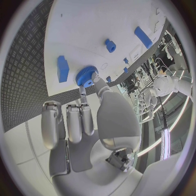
<question>Of the surface at (91, 88) and the surface at (54, 76), which is a longer way from the camera?</question>
<answer>The surface at (91, 88) is further.</answer>
<question>Need depth of the surface at (141, 59) from the camera. Report lengths in centimetres.</question>
<answer>It's roughly 29.4 cm from the lens.</answer>
<question>How far into the scene is the surface at (128, 44), counting from the camera, in centimetres?</question>
<answer>It's roughly 10.9 cm from the lens.</answer>
<question>The surface at (53, 60) — depth, in centimetres?</question>
<answer>The camera is 6.0 cm from the surface at (53, 60).</answer>
<question>Compute the depth of the surface at (51, 89) in camera coordinates. Report lengths in centimetres.</question>
<answer>Its depth is about 10.5 cm.</answer>
<question>What's the distance from my viewpoint to the surface at (63, 61), in centimetres?</question>
<answer>About 6.2 cm.</answer>
<question>For the log: distance between the surface at (141, 59) and the surface at (53, 60), in centimetres?</question>
<answer>~50.6 cm</answer>
